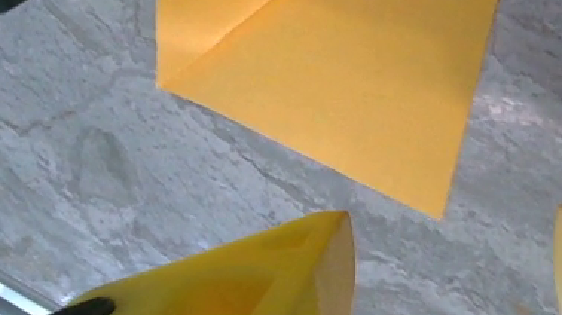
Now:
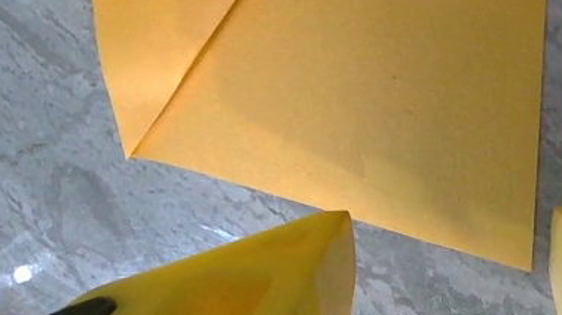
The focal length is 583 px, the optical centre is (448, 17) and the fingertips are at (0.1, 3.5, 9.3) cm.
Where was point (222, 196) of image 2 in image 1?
[209, 148]
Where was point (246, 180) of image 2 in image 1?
[244, 119]
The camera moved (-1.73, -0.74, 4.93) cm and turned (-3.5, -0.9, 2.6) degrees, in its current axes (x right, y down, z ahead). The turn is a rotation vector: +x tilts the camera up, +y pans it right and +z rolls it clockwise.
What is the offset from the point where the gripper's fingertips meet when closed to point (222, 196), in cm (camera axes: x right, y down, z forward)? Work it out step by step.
Match in image 1: (209, 148)
Lens distortion: small
Without the rotation = (209, 148) rotated by (3.5, 0.9, -2.6) degrees = (228, 121)
Disparity in y = 121 - 196 = -75 px
Pixels from centre = 121 - 17 = 104 px
Depth = (focal length · move down - pixels from centre · move ahead) / disparity = (583 · (-0.74) - 104 · 4.93) / (-75) = (-431.42 - 512.72) / (-75) = -944.14 / (-75) = 12.6 cm
Right of the camera = (x - centre x) · depth / focal length = (222 - 448) · 12.6 / 583 = -4.9 cm
Down from the camera = (y - centre y) · depth / focal length = (196 - 17) · 12.6 / 583 = 3.9 cm
Offset = (right, down, depth) - fingertips = (-4.9, 3.9, 12.6) - (0.1, 3.5, 9.3) = (-5.0, 0.4, 3.3) cm
If I closed now, would that point be between the fingertips? no
